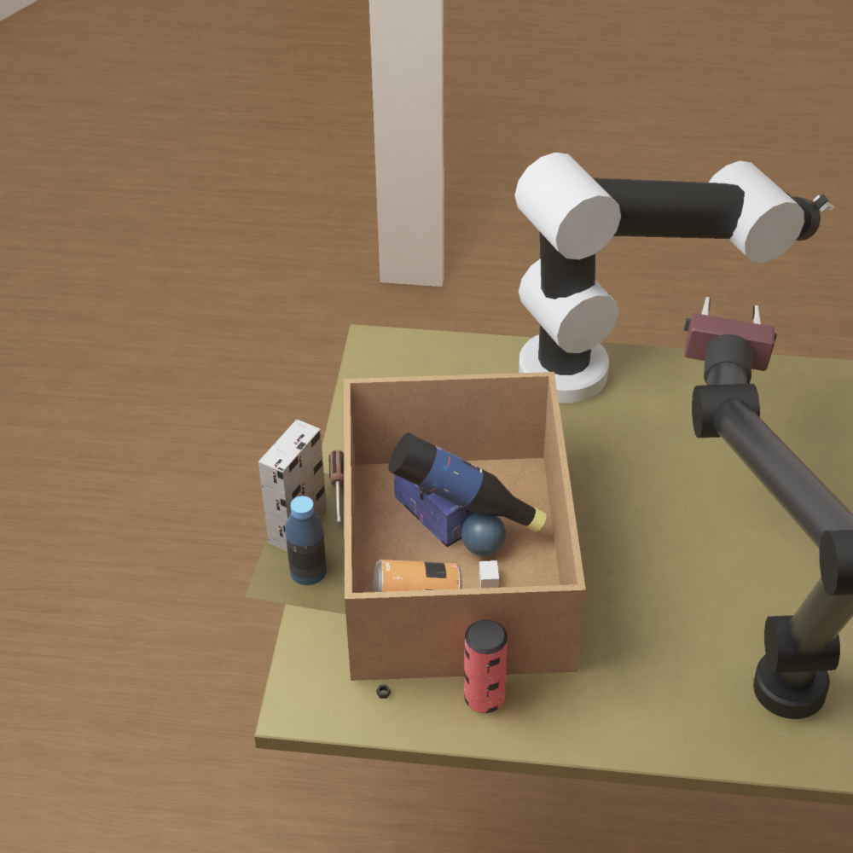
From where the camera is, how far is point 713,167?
414.0cm

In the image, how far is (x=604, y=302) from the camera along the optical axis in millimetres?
2337

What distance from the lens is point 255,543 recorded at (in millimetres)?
3229

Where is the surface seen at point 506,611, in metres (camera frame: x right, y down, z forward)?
(0.100, 0.233, 1.987)

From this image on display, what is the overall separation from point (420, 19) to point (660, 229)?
1214mm

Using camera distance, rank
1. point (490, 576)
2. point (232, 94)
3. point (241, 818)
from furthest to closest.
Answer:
point (232, 94) → point (241, 818) → point (490, 576)

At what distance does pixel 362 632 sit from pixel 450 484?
252 millimetres

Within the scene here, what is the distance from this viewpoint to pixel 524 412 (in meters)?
2.290

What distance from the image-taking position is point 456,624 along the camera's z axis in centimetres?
200.3

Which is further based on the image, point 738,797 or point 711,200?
point 738,797

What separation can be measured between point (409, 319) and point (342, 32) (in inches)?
51.25

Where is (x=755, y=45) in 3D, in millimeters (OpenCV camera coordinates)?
(951, -1102, 4563)

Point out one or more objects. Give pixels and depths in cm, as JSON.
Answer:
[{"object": "bottle", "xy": [459, 482], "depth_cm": 213.6}, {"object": "ball", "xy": [484, 534], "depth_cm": 218.0}]

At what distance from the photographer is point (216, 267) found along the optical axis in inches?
152.19

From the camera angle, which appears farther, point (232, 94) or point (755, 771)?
point (232, 94)

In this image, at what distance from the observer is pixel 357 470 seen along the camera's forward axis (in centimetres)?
234.4

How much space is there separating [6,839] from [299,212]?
1838mm

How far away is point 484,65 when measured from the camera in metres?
4.503
